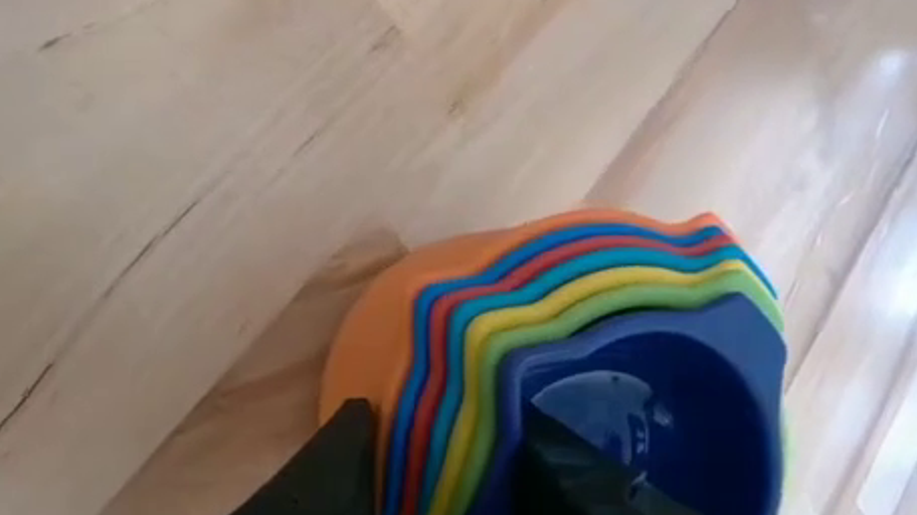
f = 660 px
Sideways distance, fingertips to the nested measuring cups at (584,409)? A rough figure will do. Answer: Measured left/right from the fingertips, the nested measuring cups at (584,409) sits 0.02 m to the right.
